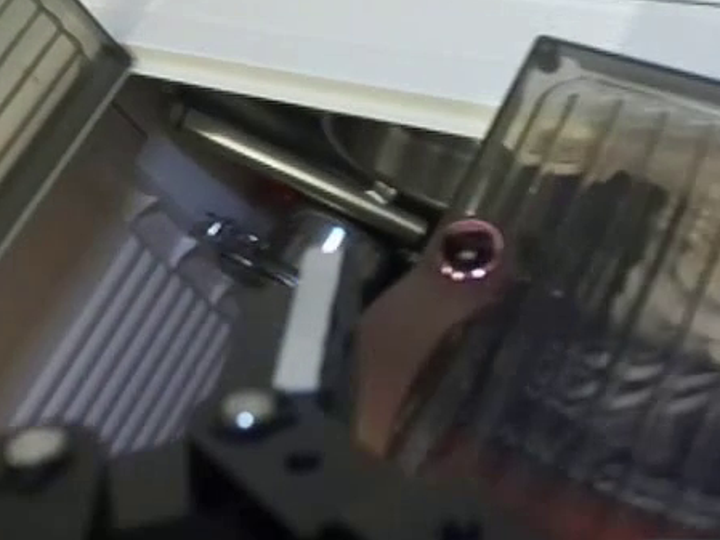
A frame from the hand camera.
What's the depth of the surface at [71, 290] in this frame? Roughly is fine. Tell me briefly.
53 cm, roughly.
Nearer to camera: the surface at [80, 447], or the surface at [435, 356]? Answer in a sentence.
I'd say the surface at [80, 447].
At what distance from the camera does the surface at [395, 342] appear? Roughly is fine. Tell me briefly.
Around 30 cm.
